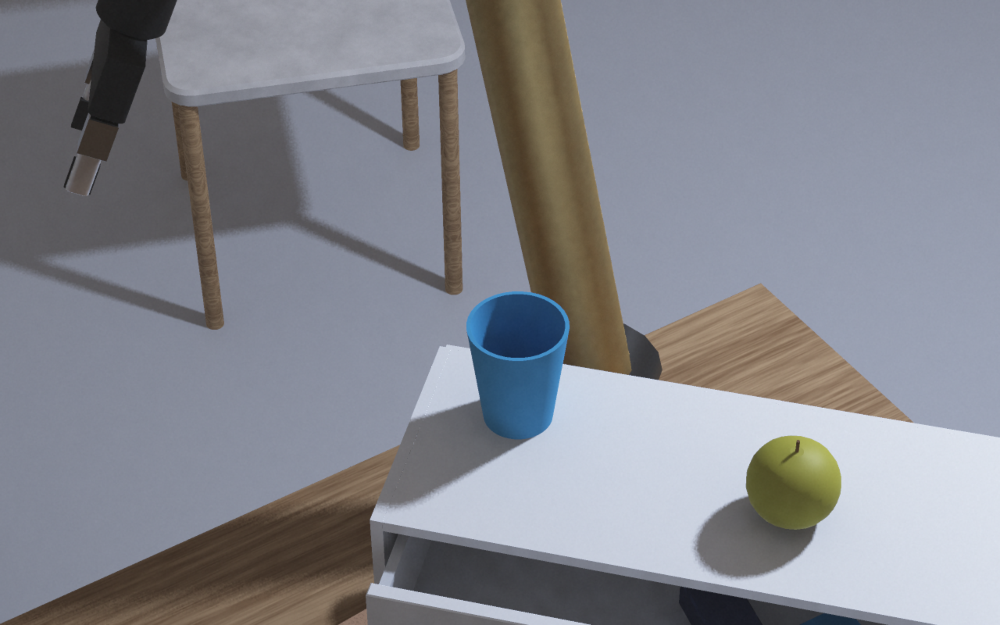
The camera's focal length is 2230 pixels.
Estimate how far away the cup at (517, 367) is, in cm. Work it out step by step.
True size ≈ 10.8 cm
Endpoints: (517, 291), (517, 438)
Size in pixels = 438 − 291 = 147 px
Depth = focal length × true size / size in pixels = 2230 × 10.8 / 147 = 163.8 cm
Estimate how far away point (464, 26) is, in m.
4.087
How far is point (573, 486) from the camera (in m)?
1.605
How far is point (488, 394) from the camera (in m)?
1.614
